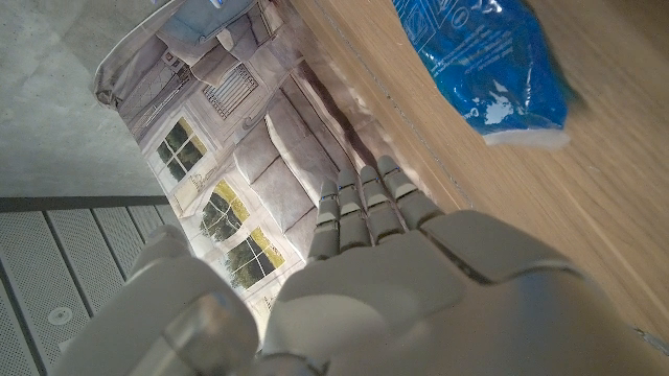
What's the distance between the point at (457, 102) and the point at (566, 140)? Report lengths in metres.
Around 0.10 meters, point to point.
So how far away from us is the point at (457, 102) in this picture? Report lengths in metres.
That's 0.22 meters.
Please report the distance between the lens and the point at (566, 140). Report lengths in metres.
The point at (566, 140) sits about 0.14 meters away.
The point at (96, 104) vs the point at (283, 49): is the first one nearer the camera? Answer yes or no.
no
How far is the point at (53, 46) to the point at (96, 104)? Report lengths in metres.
Somewhere around 0.27 meters.
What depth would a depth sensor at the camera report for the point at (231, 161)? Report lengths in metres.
Around 0.80 meters.
